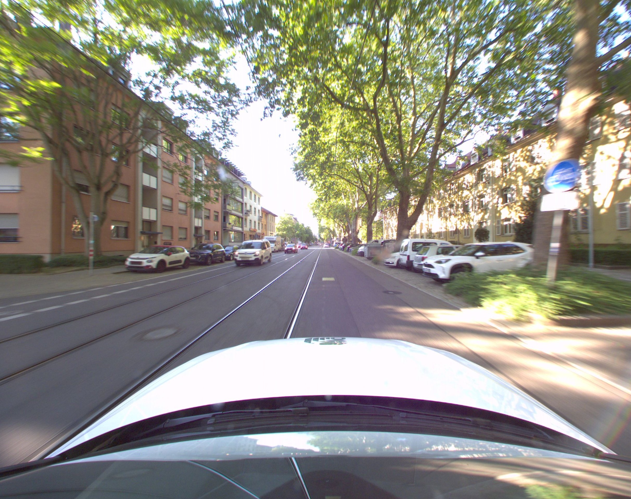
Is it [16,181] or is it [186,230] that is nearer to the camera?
[16,181]

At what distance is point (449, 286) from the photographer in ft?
25.3

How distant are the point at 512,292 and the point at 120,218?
24.3 metres

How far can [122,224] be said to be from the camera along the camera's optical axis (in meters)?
20.4

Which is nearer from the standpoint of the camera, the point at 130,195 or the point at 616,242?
the point at 616,242

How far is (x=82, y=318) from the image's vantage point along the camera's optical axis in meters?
5.45

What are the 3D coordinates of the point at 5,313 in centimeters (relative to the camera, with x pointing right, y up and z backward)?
(-696, -141, -594)

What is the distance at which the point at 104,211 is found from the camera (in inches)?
626

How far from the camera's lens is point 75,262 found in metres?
14.2

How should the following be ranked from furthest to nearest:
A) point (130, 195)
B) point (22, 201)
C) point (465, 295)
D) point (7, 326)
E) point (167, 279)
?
point (130, 195) → point (22, 201) → point (167, 279) → point (465, 295) → point (7, 326)

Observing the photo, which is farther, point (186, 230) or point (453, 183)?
point (453, 183)

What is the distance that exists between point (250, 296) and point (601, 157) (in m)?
22.6

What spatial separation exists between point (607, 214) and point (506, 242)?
43.0 ft

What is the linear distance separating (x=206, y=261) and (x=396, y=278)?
13.8 m

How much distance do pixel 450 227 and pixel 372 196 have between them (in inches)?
484

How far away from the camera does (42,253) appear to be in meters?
15.0

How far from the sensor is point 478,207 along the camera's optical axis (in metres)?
27.8

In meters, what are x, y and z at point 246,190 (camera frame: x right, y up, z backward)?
(-14.12, 12.10, -52.43)

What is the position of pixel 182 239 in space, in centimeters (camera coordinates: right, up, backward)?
(-1491, 113, -2890)

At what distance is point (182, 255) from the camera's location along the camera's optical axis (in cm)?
1617

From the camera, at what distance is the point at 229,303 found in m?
6.52

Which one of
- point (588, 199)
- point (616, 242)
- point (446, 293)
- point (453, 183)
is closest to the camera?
point (446, 293)

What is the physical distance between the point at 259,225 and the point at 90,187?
150 ft
